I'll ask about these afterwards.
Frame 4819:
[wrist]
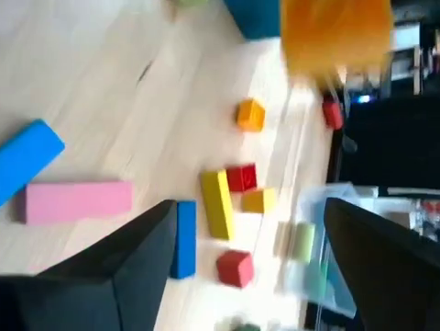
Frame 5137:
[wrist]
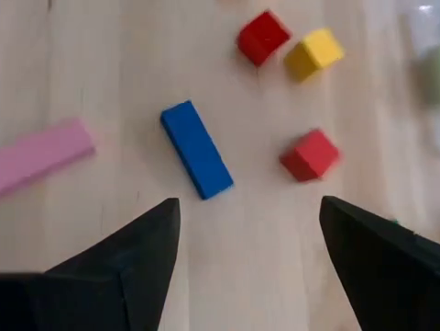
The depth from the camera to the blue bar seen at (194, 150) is 9 inches.
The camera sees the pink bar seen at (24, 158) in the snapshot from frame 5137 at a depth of 7 inches.
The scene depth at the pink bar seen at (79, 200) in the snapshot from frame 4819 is 8 inches.
